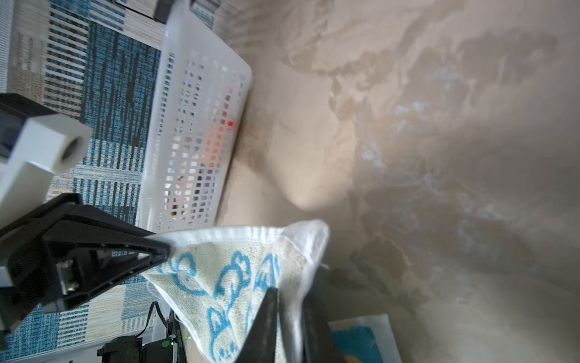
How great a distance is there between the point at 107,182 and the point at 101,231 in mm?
546

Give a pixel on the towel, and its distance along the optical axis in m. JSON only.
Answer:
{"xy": [226, 271], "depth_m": 0.187}

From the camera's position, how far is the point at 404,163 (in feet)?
0.44

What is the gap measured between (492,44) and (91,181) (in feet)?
2.56

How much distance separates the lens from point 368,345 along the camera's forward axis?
13.3 cm

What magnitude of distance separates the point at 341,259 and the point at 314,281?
37 mm

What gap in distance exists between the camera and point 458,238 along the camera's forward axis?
108mm

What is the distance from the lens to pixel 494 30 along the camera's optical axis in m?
0.10

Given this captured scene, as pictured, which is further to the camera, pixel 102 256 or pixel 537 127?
pixel 102 256

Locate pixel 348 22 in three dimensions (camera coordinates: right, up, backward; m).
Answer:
(0.050, 0.127, -0.180)

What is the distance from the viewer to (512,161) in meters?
0.10

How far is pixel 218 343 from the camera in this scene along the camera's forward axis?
0.638 ft

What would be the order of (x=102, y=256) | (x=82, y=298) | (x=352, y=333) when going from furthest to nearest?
(x=102, y=256), (x=82, y=298), (x=352, y=333)

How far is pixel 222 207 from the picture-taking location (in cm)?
36.3

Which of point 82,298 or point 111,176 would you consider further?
point 111,176

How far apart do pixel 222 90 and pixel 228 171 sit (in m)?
0.12

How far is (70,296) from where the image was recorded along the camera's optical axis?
0.16 m

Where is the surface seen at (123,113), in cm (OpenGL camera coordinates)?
(-44.3, 17.0, -55.8)
